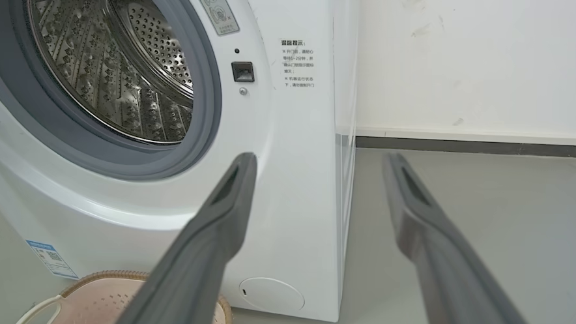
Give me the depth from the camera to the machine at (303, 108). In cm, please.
33.1

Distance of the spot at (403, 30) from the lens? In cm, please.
80.2

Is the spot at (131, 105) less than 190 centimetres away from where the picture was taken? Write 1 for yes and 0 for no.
1

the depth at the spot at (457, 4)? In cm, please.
73.3

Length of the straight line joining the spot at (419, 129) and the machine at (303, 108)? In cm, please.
73.7

